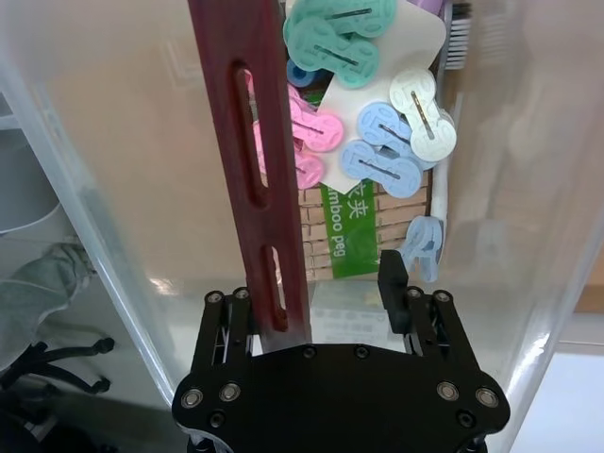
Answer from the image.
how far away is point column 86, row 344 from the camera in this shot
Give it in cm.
Approximately 153.6 centimetres
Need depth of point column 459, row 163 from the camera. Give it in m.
Approximately 0.258 metres
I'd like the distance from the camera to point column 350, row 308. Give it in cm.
Approximately 28.1 centimetres
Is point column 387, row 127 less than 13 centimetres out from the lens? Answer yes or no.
No
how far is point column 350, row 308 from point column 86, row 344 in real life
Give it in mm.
Approximately 1622 millimetres
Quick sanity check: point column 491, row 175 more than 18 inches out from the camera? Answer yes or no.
No
